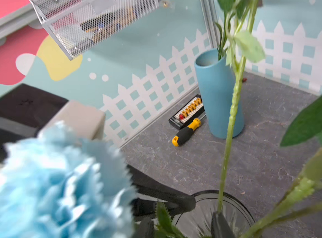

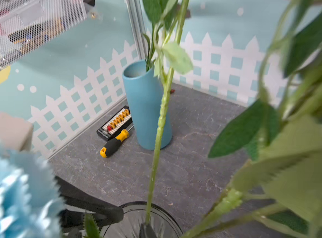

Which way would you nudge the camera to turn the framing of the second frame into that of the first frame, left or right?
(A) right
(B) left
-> (B)
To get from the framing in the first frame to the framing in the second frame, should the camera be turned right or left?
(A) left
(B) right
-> (B)
